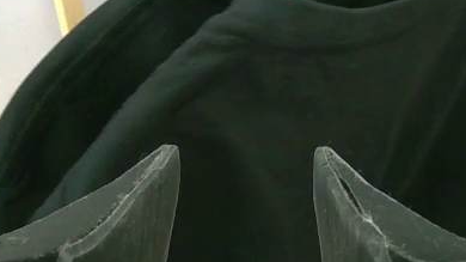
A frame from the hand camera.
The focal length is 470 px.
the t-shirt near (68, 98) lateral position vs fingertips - 93 mm to the left
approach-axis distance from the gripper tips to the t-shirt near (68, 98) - 70 mm
